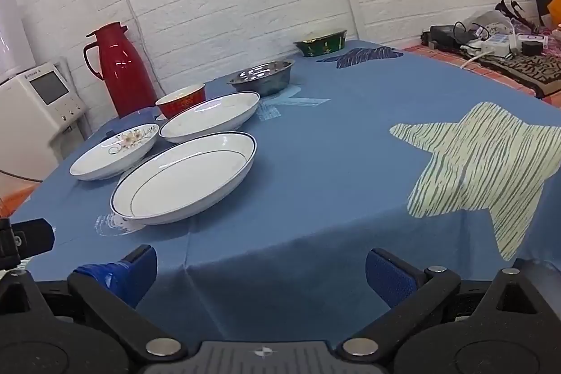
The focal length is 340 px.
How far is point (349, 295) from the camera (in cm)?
26.3
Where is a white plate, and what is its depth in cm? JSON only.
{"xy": [191, 176], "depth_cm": 39.5}
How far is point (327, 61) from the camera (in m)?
0.789
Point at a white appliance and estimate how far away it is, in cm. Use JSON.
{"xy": [20, 128], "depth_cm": 81.6}
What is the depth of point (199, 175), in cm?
39.5
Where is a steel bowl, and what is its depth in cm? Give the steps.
Location: (266, 79)
Endpoints: (235, 88), (290, 72)
Span in pixels = sqrt((290 - 235)^2 + (88 - 72)^2) = 57 px
Real span ≈ 11.1 cm
Distance from the camera = focal length * real span / span in pixels = 340 * 11.1 / 57 = 66.2 cm
